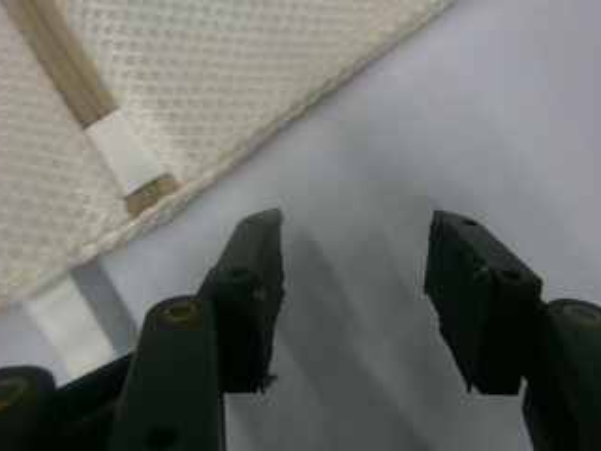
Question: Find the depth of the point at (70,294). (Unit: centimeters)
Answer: 12.1 cm

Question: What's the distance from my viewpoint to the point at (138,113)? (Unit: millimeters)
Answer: 129 mm

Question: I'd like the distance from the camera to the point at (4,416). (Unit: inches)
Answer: 2.1 in

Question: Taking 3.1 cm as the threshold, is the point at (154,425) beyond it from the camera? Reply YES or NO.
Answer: YES

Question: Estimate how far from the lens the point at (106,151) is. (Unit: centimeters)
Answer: 12.8 cm

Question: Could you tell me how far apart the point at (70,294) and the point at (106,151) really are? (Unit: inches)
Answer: 1.7 in

